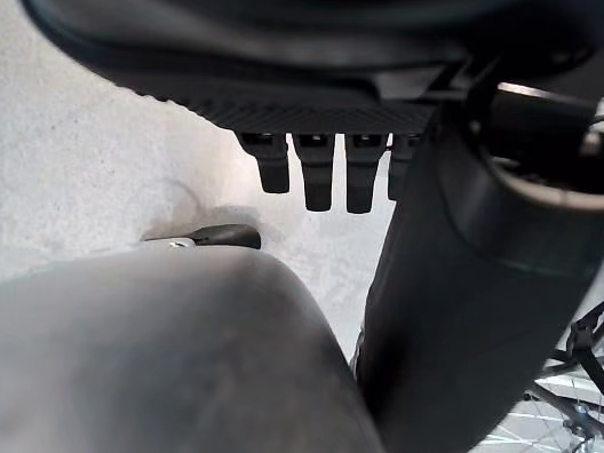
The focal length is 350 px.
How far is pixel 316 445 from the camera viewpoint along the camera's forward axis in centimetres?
6.6

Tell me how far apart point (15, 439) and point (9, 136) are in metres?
0.763

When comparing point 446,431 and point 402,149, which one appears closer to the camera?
point 446,431

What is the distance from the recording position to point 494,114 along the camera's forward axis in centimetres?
4.9

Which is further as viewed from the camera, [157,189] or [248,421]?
[157,189]

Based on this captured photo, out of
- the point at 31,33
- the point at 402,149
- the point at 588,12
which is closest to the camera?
the point at 588,12

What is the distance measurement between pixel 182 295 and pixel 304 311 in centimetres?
3.2

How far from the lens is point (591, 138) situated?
0.155ft

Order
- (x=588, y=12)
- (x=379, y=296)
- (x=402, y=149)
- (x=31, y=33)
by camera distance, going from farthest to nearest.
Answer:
(x=31, y=33) → (x=402, y=149) → (x=379, y=296) → (x=588, y=12)

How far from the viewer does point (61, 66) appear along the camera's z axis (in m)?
0.639

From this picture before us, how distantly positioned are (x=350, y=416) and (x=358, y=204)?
4.36 inches

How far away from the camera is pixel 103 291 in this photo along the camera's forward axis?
0.306ft

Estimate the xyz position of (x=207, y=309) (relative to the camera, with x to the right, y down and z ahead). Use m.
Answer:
(-0.024, 0.021, 0.091)

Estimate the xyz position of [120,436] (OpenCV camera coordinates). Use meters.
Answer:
(-0.031, 0.037, 0.062)

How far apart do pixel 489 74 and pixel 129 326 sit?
89 millimetres

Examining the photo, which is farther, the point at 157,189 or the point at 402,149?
the point at 157,189

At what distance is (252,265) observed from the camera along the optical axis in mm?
110

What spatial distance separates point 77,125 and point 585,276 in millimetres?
769

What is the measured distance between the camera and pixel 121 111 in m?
0.659

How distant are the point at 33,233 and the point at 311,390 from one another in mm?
783

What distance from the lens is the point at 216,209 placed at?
2.308 feet

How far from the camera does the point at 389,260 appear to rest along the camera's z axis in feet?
0.204

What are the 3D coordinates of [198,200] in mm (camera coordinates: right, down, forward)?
(-197, -49, 698)
